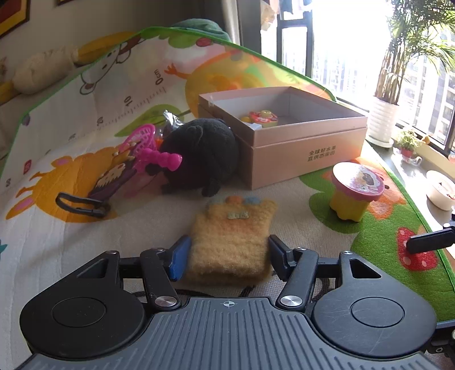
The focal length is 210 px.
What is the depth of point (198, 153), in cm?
18.6
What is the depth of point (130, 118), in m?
0.471
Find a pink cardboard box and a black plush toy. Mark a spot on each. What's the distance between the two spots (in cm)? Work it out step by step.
Pink cardboard box: pixel (316, 134), depth ≈ 22.1 cm
Black plush toy: pixel (206, 143), depth ≈ 18.4 cm
Difference in the image plane ≈ 12.1 cm
Depth difference = 22.1 − 18.4 = 3.7 cm
Straight-line distance = √(difference in the image plane² + depth difference²) = √(12.1² + 3.7²) = 12.7 cm
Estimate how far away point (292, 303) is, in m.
0.062
